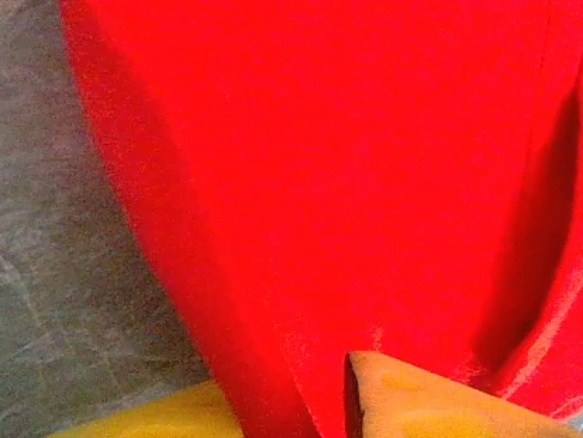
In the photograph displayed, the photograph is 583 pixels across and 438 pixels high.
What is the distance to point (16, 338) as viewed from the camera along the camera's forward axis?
89 mm

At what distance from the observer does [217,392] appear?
7.9 centimetres

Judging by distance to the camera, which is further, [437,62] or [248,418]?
[437,62]

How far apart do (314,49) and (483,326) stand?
76 millimetres

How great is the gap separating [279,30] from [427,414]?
6.3cm

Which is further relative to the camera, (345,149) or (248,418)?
(345,149)

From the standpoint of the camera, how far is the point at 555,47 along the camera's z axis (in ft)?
0.386

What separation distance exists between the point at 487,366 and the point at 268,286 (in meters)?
0.064

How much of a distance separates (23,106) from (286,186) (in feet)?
0.147

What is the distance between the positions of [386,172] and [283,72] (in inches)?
1.16

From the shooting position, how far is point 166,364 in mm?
103

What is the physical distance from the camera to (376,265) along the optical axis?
0.114 metres

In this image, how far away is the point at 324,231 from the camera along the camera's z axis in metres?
0.106

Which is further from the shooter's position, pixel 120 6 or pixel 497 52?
pixel 497 52

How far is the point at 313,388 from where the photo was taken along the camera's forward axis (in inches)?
4.33

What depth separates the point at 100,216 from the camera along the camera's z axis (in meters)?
0.089

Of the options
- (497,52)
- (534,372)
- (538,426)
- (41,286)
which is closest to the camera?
(538,426)

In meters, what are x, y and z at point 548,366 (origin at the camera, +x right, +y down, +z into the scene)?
(0.066, 0.038, 0.143)

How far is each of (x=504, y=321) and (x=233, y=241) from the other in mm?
73

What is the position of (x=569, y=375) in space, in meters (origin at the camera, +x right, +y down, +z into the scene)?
(0.074, 0.041, 0.149)

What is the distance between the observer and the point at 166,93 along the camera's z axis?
3.30 inches

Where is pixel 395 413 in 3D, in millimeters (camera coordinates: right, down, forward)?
(13, 24, 70)

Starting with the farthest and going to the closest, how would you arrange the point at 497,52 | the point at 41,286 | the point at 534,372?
the point at 534,372, the point at 497,52, the point at 41,286
